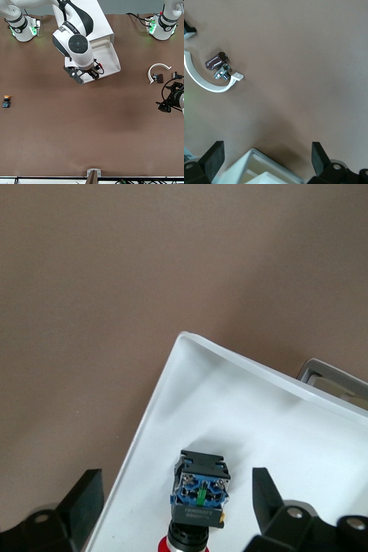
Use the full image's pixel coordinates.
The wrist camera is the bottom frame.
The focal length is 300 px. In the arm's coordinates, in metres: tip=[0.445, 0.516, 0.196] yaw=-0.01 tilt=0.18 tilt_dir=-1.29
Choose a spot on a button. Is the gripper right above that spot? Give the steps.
Button: at (199, 490)
Going straight down, the gripper lands at: (176, 433)
Offset right in the image ≈ 0.014 m
Offset up in the image ≈ -0.028 m
Image right, in the arm's axes = (cos(yaw), sin(yaw)) = (cos(-0.01), sin(-0.01)) = (1.000, -0.010)
Image up, in the arm's axes = (-sin(yaw), cos(yaw)) = (0.010, 1.000)
Move = offset right · image right + offset up · image up = 0.014 · (1.000, -0.010) + (-0.028) · (0.010, 1.000) = (0.014, -0.028) m
Goal = tip + move = (0.445, 0.516) + (0.014, -0.028) = (0.459, 0.488) m
Distance to move = √(0.014² + (-0.028)²) = 0.031 m
Lined up (within 0.02 m)? 0.031 ≥ 0.02, so no
